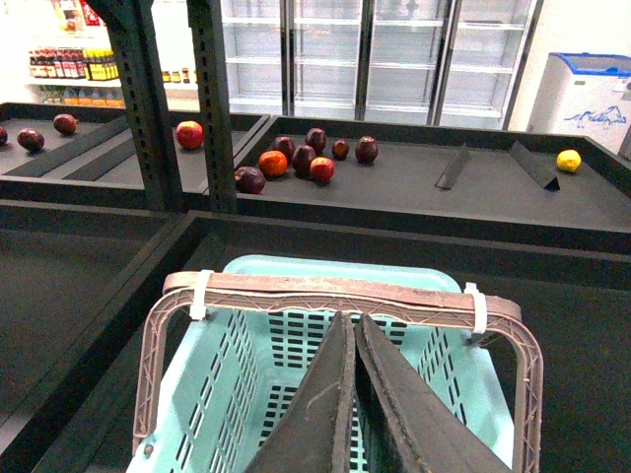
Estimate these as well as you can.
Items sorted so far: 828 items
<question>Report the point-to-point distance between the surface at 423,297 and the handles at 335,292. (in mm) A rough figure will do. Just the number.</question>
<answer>62</answer>
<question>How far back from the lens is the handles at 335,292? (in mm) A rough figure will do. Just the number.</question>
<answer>276</answer>
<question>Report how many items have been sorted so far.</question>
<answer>828 items</answer>
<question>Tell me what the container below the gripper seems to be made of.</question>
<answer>It seems to be made of plastic.</answer>
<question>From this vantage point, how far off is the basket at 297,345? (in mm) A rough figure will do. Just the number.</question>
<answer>543</answer>
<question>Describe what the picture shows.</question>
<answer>Dark gripper jaws reach over a mint-coloured basket with a pinkish-tan handle, with round fruit scattered on dark display trays and shelves behind in what looks like a shop.</answer>
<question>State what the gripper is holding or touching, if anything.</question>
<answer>Nothing clearly held</answer>
